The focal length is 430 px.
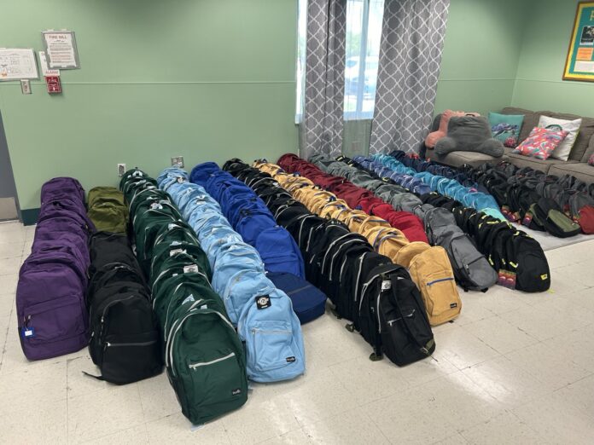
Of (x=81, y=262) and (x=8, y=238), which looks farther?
(x=8, y=238)

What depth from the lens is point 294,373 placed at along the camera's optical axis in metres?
2.16

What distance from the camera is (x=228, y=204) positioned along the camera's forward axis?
3.60 metres

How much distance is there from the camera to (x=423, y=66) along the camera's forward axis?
518 cm

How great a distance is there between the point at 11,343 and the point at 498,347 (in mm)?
2810

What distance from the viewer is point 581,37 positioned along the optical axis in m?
5.21

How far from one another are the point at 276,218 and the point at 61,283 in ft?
5.21

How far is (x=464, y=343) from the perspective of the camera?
8.21 ft

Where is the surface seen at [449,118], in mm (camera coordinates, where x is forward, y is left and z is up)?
(5395, -1933, 1327)

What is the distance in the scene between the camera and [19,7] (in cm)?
347

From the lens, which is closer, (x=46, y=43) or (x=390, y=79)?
(x=46, y=43)

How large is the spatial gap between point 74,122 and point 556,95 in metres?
5.76

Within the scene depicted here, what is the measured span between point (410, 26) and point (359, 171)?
1956 millimetres

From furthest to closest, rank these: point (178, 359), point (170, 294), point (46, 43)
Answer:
point (46, 43)
point (170, 294)
point (178, 359)

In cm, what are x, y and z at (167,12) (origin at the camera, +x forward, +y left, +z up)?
(393, 120, 195)

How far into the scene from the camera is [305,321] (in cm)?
263

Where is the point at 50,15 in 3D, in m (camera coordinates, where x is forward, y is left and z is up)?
(3.57, 2.07, 1.74)

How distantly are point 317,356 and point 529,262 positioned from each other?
170 cm

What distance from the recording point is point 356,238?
2758mm

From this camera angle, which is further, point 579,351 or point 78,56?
point 78,56

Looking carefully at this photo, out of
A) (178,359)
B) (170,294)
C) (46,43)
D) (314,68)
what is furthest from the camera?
(314,68)

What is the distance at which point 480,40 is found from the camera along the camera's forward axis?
5.54 m

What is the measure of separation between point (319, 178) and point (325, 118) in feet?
3.44
